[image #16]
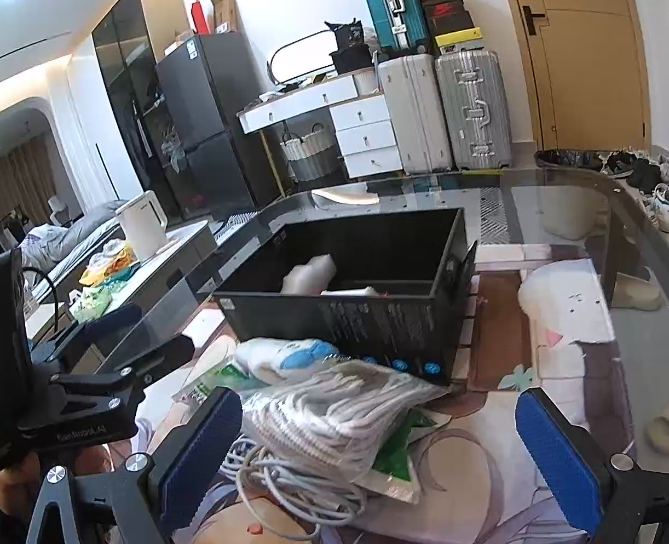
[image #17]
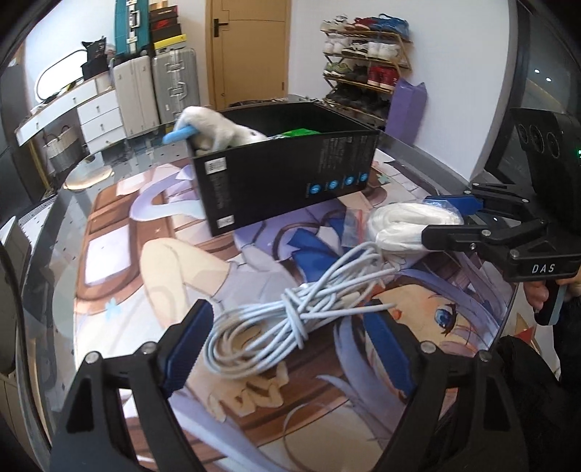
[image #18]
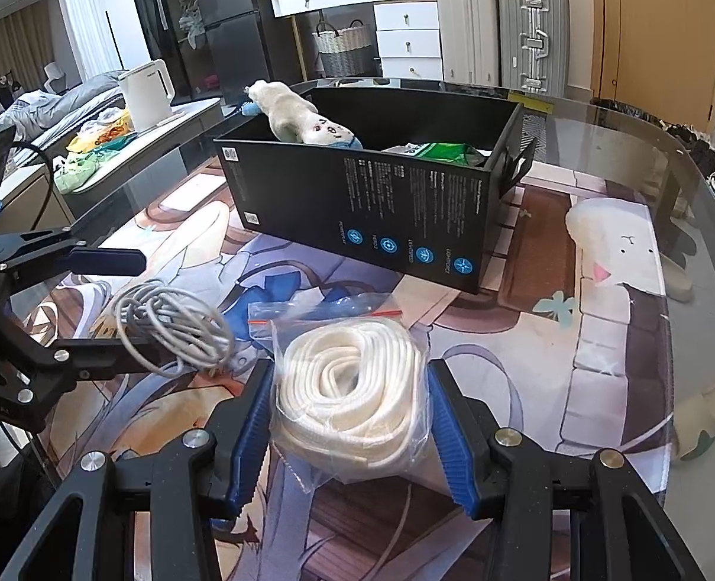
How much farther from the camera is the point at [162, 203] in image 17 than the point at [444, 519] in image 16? 8.6 cm
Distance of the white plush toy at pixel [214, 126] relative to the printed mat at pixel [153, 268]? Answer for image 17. 12.4 cm
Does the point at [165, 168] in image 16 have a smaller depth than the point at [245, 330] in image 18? no
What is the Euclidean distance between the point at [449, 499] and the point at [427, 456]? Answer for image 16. 3.1 cm
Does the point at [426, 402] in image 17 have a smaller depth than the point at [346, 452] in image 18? yes
